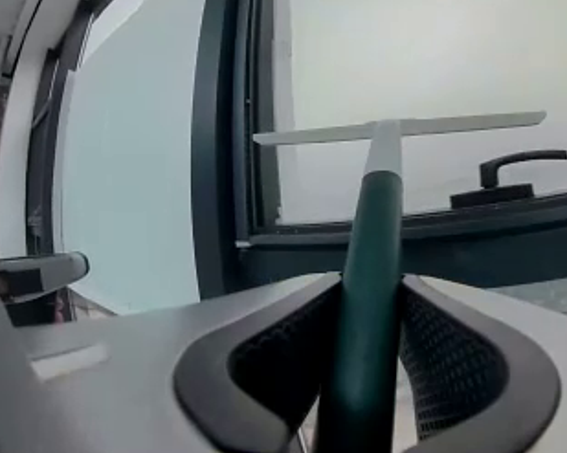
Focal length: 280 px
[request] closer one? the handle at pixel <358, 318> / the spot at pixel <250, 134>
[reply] The handle at pixel <358, 318>.
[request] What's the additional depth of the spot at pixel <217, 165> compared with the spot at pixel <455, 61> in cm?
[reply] 17.2 cm.
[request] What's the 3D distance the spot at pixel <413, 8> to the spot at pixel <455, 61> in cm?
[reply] 13.9 cm.
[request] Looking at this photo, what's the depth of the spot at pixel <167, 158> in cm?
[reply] 78.1 cm.
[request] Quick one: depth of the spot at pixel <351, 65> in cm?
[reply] 43.5 cm.
